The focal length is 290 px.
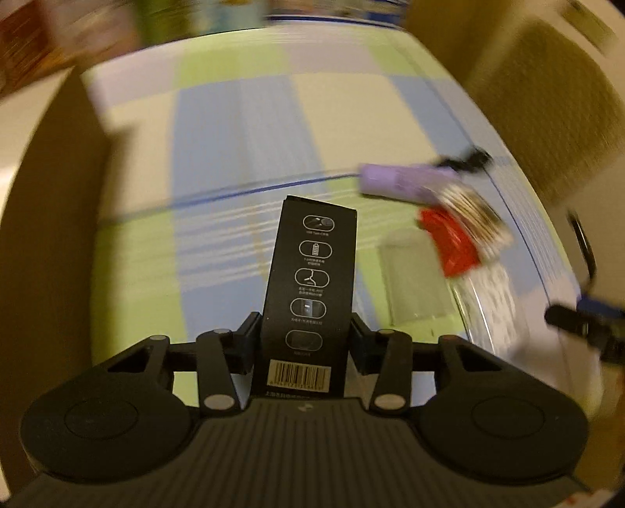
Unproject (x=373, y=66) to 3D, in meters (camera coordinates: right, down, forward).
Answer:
(0.102, -0.268, 0.364)

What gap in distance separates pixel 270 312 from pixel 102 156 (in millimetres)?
240

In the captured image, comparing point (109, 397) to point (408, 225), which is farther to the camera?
point (408, 225)

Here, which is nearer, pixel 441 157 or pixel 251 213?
pixel 251 213

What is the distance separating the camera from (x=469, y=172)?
0.303 meters

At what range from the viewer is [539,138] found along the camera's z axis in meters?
0.549

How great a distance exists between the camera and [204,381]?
68 mm

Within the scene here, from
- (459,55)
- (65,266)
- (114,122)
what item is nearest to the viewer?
(65,266)

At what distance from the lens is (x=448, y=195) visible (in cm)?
23.2

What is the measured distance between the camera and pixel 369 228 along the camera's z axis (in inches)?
9.91

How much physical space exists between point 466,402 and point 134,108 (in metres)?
0.388

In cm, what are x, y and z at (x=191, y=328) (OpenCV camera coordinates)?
(-8.3, 6.0, 19.7)

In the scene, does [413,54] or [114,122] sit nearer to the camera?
[114,122]

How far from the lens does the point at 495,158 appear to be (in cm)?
32.4

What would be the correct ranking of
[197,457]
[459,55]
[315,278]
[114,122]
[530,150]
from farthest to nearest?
[459,55]
[530,150]
[114,122]
[315,278]
[197,457]

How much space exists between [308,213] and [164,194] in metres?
0.162

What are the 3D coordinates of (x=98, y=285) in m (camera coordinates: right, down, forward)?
(-0.172, 0.032, 0.197)

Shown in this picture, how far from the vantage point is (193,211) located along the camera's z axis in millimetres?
236

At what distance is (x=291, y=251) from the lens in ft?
0.438

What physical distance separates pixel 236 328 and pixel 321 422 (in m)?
0.158

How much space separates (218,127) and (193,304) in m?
0.182

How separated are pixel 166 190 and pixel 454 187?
259mm

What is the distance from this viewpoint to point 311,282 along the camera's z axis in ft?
0.424
